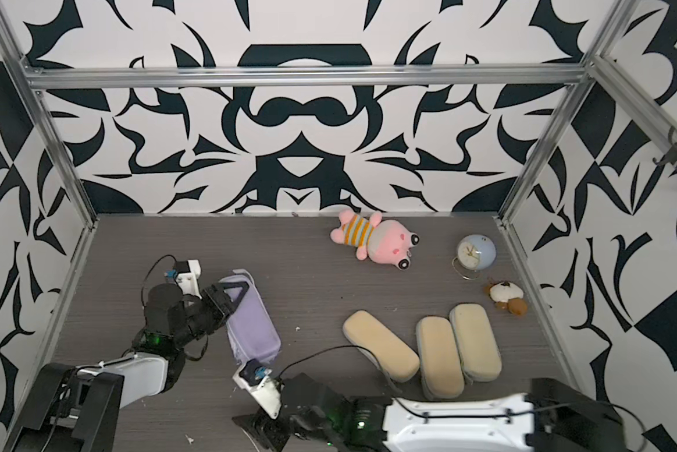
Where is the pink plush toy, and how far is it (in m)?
(381, 240), 1.094 m
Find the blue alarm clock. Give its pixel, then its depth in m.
(476, 253), 1.051 m
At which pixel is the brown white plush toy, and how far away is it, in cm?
(507, 295), 103.1 cm
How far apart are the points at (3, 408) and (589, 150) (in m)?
1.353
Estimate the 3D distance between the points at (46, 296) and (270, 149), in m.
0.656
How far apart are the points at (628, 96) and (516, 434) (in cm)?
71.5
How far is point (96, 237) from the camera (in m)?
1.195
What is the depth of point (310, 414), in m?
0.591
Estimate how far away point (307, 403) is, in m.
0.579
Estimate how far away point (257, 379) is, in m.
0.665
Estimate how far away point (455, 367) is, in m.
0.911
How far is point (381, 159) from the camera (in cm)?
113.9
